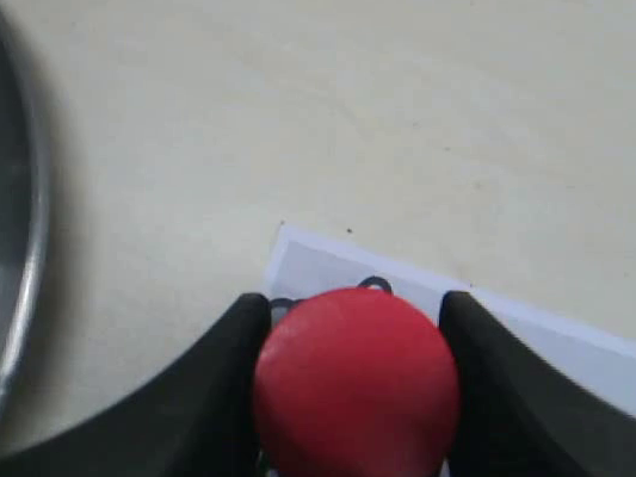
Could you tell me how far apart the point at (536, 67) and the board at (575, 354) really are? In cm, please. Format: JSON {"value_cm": 8.6}
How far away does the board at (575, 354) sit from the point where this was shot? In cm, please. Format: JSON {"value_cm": 15.0}
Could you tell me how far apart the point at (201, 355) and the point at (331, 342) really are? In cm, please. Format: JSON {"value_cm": 2.2}
